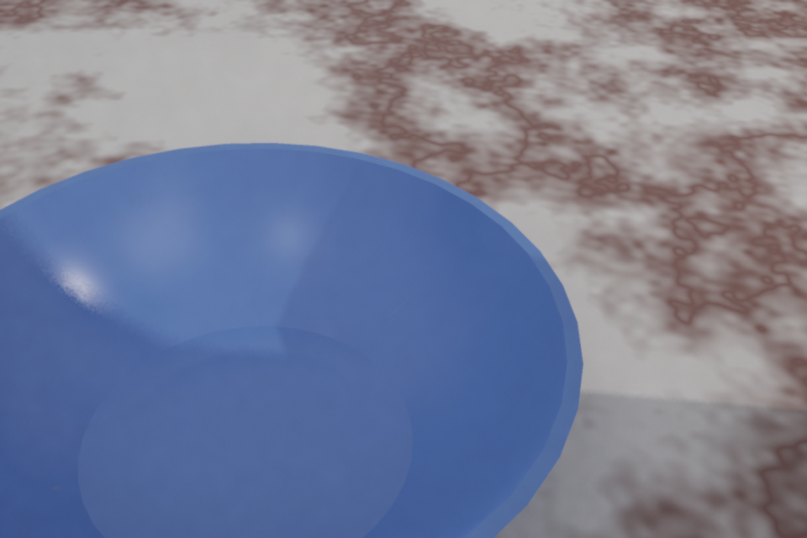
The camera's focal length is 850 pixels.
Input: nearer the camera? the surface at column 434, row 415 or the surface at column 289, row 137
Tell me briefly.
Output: The surface at column 434, row 415, by the look of it.
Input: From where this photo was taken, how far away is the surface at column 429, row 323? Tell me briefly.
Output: 20.3 cm from the camera.
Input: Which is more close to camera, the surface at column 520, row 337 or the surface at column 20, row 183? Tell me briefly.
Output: Pretty sure it's the surface at column 520, row 337.
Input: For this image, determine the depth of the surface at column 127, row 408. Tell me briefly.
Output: I'd say 19.3 cm.
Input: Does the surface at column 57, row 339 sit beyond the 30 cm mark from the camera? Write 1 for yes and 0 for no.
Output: 0
